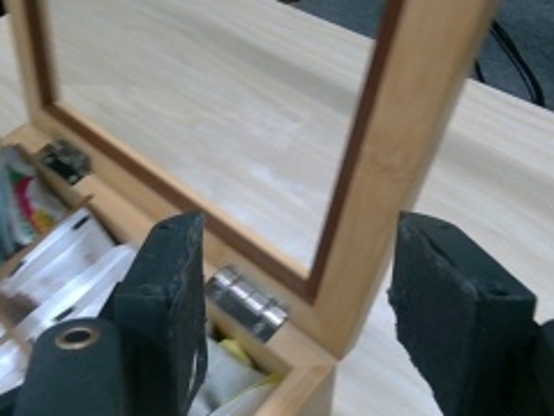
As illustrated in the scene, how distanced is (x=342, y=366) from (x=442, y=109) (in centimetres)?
18.0

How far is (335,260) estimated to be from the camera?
0.582 ft

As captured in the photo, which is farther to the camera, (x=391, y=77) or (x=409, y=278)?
(x=391, y=77)

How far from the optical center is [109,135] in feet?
0.849

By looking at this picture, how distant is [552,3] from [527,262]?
1492 millimetres

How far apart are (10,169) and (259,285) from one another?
0.532ft

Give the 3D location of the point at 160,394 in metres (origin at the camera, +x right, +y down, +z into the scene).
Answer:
(-0.014, 0.023, 0.060)

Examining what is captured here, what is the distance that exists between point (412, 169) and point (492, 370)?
0.079 meters

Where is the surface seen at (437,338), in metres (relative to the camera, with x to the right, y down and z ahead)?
(0.025, 0.020, 0.078)

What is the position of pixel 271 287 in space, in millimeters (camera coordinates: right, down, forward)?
(-3, 33, 209)

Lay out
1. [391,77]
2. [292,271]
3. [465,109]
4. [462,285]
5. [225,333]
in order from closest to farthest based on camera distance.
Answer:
[462,285]
[391,77]
[292,271]
[225,333]
[465,109]

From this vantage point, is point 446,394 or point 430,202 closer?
point 446,394

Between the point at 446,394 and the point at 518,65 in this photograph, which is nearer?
the point at 446,394

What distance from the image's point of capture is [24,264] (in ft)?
0.775

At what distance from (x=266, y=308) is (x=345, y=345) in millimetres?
37

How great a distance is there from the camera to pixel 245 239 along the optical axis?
0.216 m

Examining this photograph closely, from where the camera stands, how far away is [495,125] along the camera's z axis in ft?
1.219

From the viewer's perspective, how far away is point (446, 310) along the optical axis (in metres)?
0.076

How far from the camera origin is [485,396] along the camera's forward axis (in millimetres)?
73

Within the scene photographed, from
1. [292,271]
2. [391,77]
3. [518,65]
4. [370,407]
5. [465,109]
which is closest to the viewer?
[391,77]

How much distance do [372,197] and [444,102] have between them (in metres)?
0.037

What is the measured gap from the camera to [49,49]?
25.5cm

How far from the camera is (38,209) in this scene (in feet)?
0.887
